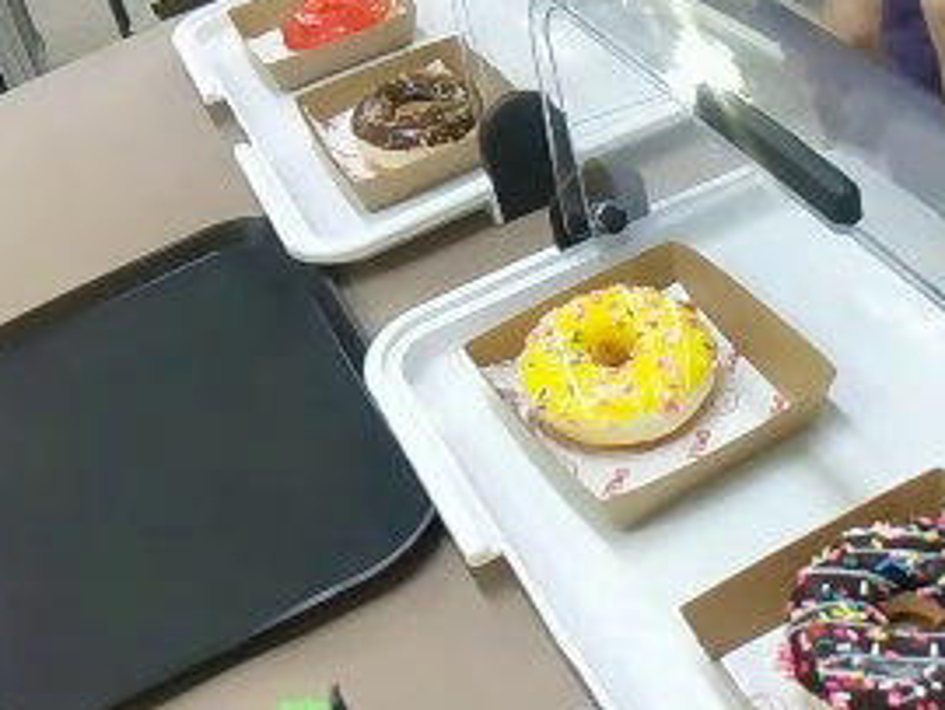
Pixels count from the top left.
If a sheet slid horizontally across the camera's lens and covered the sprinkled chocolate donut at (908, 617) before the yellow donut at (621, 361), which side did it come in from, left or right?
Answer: Right
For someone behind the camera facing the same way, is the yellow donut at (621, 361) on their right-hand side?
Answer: Yes
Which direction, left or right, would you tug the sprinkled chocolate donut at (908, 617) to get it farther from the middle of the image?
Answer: Right
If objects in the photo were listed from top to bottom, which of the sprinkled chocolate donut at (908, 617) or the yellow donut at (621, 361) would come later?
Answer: The sprinkled chocolate donut
